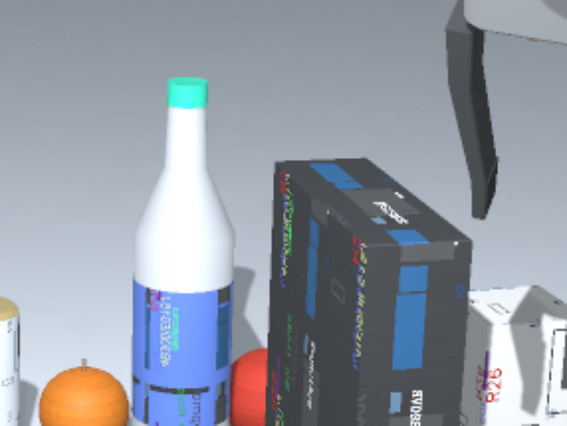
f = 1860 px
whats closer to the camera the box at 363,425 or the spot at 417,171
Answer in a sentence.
The box at 363,425 is closest.
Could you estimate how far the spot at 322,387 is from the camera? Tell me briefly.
Approximately 1112 millimetres.
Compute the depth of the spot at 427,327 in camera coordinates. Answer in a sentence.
I'd estimate 1046 millimetres.
